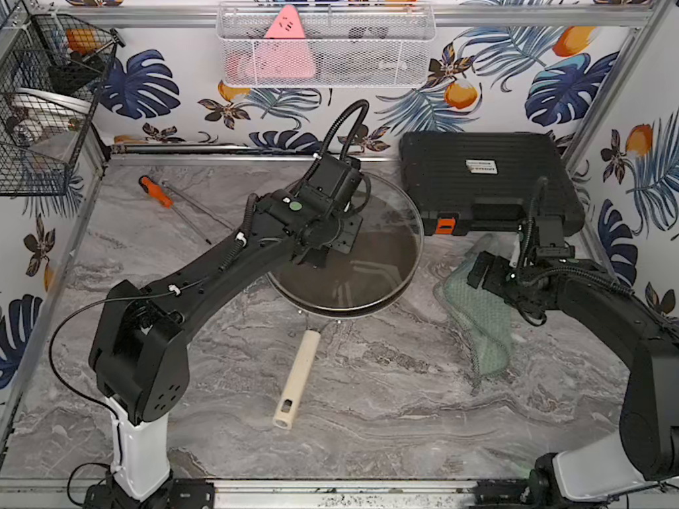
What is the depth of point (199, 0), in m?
0.931
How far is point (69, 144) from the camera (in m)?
0.823
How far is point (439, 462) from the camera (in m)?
0.807
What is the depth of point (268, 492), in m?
0.785
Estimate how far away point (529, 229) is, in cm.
74.6
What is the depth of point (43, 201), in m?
1.041
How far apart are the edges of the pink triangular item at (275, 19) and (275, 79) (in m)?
0.106
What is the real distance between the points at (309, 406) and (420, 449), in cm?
19.7
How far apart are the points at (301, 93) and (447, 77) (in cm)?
32.5
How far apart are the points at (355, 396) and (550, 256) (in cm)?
40.4
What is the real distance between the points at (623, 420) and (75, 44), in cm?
107.8
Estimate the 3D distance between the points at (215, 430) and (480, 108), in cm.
89.6
